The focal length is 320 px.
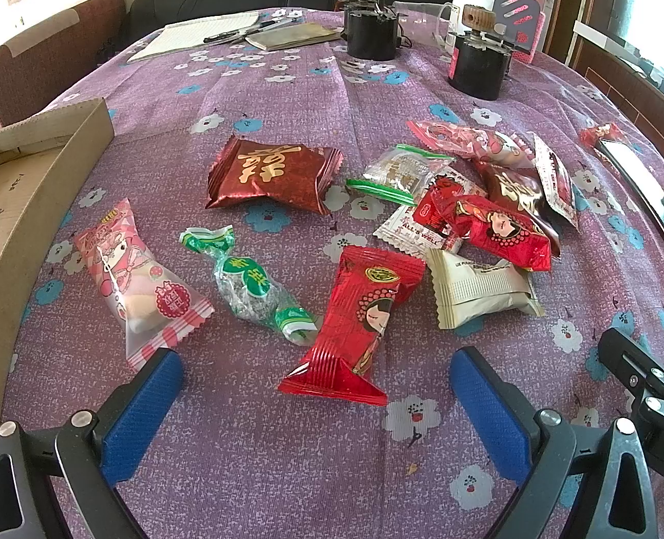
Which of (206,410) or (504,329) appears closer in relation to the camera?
(206,410)

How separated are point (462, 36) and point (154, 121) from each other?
30.2 centimetres

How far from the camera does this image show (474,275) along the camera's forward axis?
120mm

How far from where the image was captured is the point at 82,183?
0.167 meters

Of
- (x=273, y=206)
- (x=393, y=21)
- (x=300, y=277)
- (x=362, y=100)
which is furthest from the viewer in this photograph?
(x=393, y=21)

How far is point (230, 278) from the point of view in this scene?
111 millimetres

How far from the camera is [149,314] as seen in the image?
105 millimetres

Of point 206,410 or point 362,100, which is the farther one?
point 362,100

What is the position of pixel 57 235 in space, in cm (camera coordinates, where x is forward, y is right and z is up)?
(14.2, -17.1, 1.9)

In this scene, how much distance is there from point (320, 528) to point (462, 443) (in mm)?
58

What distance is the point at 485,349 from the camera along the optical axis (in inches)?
4.64

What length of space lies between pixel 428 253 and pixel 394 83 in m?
0.192

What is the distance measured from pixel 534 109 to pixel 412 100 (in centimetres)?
13.9

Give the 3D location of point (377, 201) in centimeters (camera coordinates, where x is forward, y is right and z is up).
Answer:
(16.2, 2.4, 3.5)

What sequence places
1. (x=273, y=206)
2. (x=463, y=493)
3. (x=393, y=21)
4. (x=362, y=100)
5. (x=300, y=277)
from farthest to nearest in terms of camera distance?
(x=393, y=21)
(x=362, y=100)
(x=273, y=206)
(x=300, y=277)
(x=463, y=493)

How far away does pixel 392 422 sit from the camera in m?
0.102

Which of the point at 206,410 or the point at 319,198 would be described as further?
the point at 319,198

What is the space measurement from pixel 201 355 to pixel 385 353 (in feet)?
0.231

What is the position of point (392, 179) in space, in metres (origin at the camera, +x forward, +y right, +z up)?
(0.152, 0.030, 0.045)

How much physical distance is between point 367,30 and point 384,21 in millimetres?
22

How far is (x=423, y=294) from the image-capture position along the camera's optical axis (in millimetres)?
131

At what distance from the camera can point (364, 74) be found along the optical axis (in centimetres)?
26.2

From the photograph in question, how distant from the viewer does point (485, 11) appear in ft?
0.640
